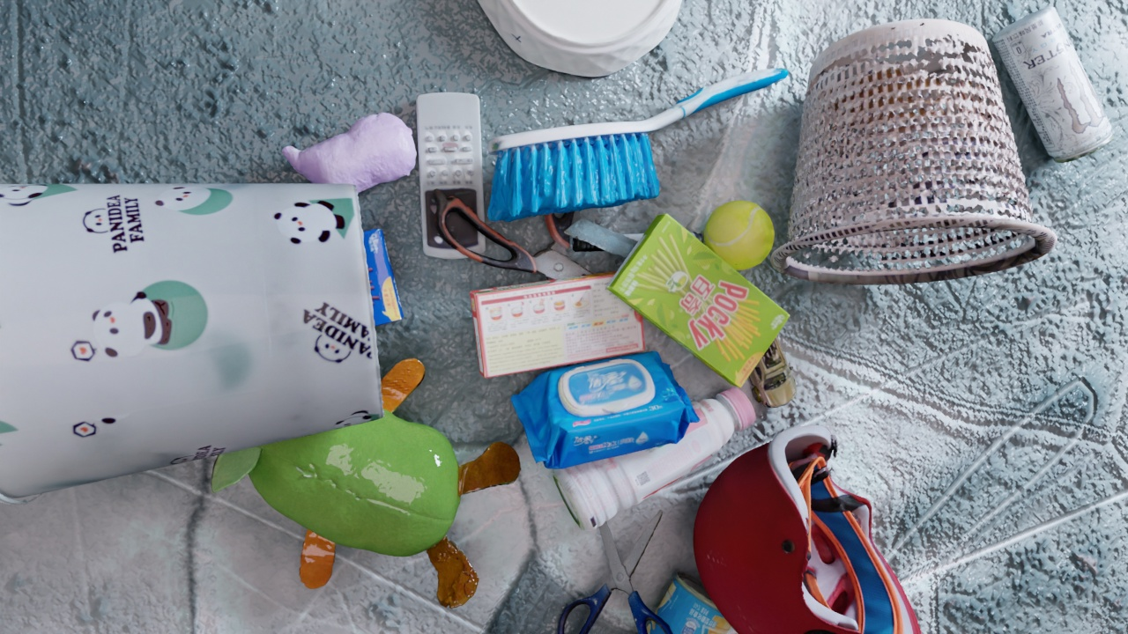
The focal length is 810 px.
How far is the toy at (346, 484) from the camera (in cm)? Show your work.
Edges: (213, 489), (519, 462)
Real size ≈ 27.0 cm
Size in pixels = sqrt((519 - 213)^2 + (489 - 462)^2) = 307 px
Distance from the camera = focal length * real size / size in pixels = 810 * 27.0 / 307 = 71.2 cm
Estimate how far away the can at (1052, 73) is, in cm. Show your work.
Edges: (1021, 19), (1086, 153)
Real size ≈ 14.9 cm
Size in pixels = sqrt((1086 - 1021)^2 + (153 - 19)^2) = 149 px
Distance from the camera = focal length * real size / size in pixels = 810 * 14.9 / 149 = 81.0 cm
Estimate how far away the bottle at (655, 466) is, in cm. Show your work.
Edges: (565, 503), (754, 410)
Real size ≈ 20.0 cm
Size in pixels = sqrt((754 - 565)^2 + (503 - 410)^2) = 211 px
Distance from the camera = focal length * real size / size in pixels = 810 * 20.0 / 211 = 76.8 cm
